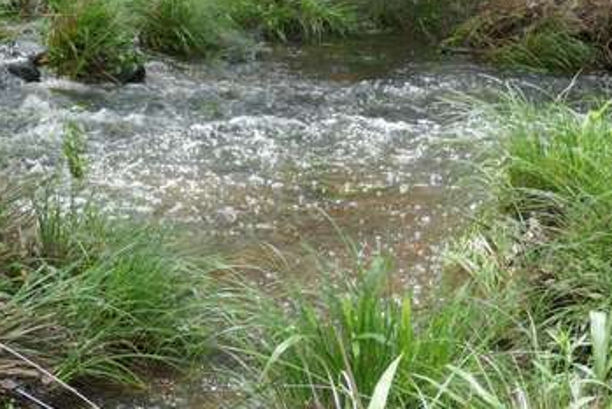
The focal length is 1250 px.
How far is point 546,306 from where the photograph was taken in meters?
4.55

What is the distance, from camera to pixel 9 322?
4.44 m

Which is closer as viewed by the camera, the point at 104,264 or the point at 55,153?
the point at 104,264

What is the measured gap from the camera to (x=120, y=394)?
14.7ft

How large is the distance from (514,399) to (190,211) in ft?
9.57

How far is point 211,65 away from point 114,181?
2.72 meters

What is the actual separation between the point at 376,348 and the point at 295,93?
15.4 ft

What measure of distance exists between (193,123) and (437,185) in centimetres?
173

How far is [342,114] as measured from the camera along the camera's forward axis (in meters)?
7.94

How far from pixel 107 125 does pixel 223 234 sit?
5.90ft

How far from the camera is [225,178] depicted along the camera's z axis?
667 cm

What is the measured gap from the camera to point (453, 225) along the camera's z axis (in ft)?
19.5

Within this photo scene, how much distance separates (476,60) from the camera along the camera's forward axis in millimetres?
9512

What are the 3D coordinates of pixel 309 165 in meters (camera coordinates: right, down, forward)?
(0.02, -0.22, 6.94)

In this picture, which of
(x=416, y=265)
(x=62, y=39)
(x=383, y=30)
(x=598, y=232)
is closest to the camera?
(x=598, y=232)

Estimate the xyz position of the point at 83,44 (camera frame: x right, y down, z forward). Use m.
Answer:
(-1.51, -1.08, 8.37)

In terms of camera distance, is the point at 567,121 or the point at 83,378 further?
the point at 567,121

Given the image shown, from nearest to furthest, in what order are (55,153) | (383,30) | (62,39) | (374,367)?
1. (374,367)
2. (55,153)
3. (62,39)
4. (383,30)

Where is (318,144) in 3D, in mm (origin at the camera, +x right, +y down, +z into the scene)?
(72, -352, 7341)

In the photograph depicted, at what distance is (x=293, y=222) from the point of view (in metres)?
6.10

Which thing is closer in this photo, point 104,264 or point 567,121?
point 104,264

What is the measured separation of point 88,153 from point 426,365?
3593 millimetres

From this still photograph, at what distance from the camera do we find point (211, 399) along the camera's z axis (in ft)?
14.5
